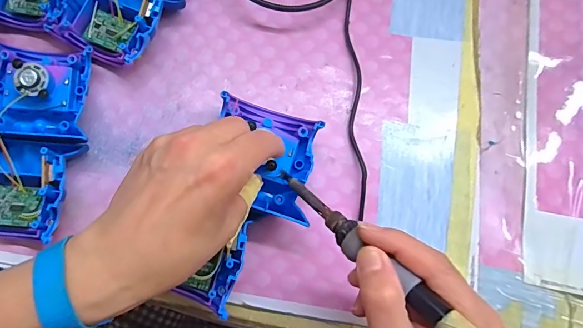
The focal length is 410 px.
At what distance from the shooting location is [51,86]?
0.998 feet

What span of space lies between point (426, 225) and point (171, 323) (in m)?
0.30

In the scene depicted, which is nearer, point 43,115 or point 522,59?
point 43,115

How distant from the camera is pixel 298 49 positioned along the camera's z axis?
0.37 meters

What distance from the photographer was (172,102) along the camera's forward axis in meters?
0.34

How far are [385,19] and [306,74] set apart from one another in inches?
3.63

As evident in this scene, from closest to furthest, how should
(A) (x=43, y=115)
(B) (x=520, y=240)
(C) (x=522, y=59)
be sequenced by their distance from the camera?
(A) (x=43, y=115), (B) (x=520, y=240), (C) (x=522, y=59)

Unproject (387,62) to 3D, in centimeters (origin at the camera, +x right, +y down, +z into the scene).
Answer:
(8.1, -9.0, 37.5)

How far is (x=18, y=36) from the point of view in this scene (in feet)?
1.12

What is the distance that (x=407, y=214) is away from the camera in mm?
346

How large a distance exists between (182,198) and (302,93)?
0.604 ft

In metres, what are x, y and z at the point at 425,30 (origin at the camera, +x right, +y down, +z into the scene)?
(0.117, -0.120, 0.386)

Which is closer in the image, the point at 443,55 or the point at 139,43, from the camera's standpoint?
the point at 139,43

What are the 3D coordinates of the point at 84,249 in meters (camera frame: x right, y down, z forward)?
(-0.111, 0.046, 0.207)

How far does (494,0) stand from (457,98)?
0.351 ft

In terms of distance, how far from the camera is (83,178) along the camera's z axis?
1.050ft

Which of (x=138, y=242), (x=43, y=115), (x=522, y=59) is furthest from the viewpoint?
(x=522, y=59)

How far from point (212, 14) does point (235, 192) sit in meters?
0.22

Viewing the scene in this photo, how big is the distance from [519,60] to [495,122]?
64 mm

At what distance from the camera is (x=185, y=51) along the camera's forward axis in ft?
1.17

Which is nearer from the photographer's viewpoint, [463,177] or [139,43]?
[139,43]

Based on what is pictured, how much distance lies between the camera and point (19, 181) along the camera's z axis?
0.29 m

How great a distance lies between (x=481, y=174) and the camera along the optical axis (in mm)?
364
